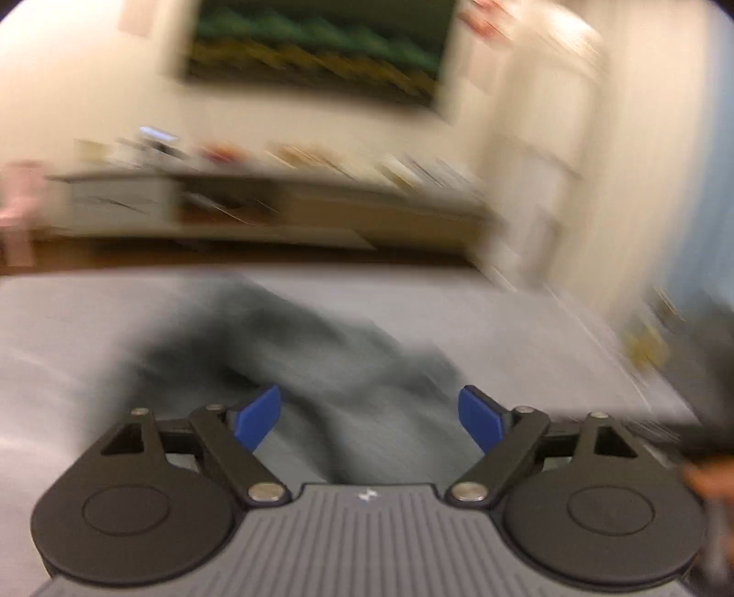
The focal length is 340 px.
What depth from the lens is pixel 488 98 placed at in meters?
1.784

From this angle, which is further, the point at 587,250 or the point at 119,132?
the point at 587,250

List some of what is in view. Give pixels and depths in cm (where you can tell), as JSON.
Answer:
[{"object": "dark wall hanging", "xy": [316, 46], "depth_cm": 131.8}, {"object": "long low cabinet", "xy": [275, 206], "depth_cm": 148.7}, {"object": "grey table", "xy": [458, 312]}, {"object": "yellowish jar", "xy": [647, 344], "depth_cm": 41.4}, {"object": "crumpled grey garment", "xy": [293, 358]}]

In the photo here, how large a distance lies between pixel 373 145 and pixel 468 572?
6.619ft

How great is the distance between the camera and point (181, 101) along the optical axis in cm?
133.3

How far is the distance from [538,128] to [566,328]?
1.695 metres

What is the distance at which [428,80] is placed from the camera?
156.8 cm

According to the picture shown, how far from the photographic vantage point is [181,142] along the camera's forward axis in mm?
1458

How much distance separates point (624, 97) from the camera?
1287 millimetres

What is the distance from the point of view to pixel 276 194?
4.787ft

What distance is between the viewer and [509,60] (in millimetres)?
1654

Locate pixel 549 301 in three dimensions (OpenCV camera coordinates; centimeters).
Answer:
(32.6, -2.5, 57.5)

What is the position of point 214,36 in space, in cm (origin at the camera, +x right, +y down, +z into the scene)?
(-73.6, -132.3, 112.9)

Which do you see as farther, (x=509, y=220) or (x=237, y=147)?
(x=509, y=220)

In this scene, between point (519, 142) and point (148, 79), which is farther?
point (519, 142)

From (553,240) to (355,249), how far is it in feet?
4.005

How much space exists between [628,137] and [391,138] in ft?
4.555

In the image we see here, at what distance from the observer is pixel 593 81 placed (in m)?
1.416
